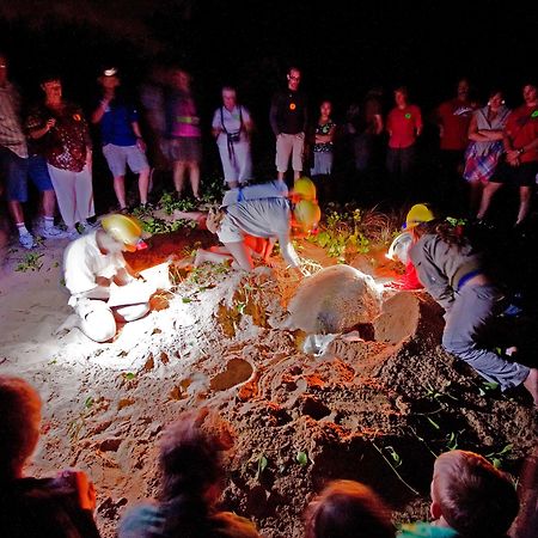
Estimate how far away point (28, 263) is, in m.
6.121
